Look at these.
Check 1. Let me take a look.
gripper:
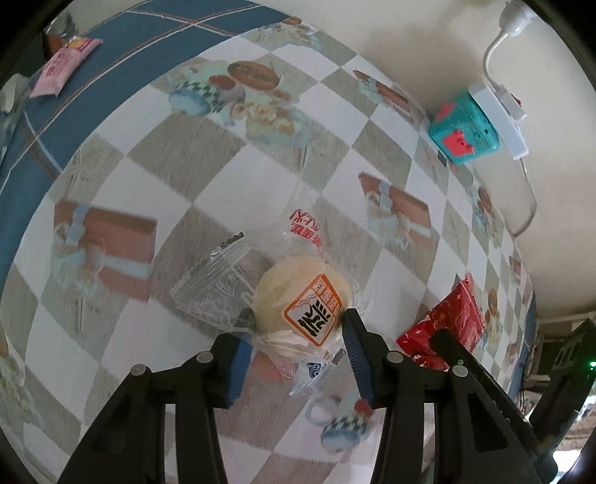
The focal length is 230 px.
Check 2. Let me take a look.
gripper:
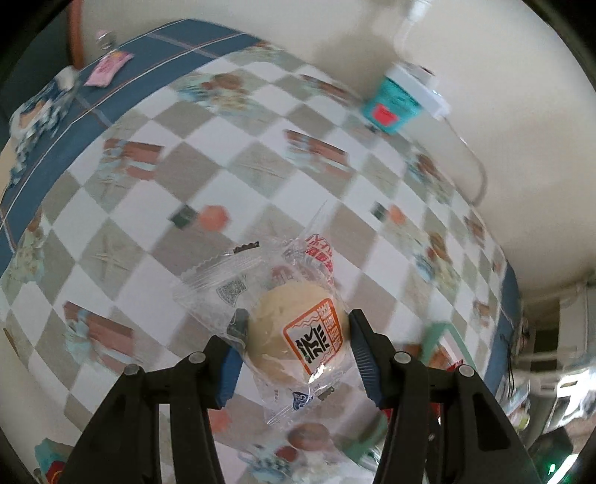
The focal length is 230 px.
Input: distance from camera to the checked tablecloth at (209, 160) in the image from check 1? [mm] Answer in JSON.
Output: {"answer_mm": 137}
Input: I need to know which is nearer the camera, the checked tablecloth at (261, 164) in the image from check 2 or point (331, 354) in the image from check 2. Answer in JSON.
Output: {"answer": "point (331, 354) in the image from check 2"}
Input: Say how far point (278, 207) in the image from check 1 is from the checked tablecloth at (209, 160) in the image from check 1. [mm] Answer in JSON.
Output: {"answer_mm": 58}
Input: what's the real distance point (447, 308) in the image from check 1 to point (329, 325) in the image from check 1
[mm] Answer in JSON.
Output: {"answer_mm": 130}
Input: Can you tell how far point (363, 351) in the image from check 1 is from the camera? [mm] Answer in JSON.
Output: {"answer_mm": 78}
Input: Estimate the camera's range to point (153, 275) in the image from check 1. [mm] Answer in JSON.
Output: {"answer_mm": 115}
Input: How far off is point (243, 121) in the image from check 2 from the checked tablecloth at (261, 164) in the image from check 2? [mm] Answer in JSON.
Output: {"answer_mm": 75}
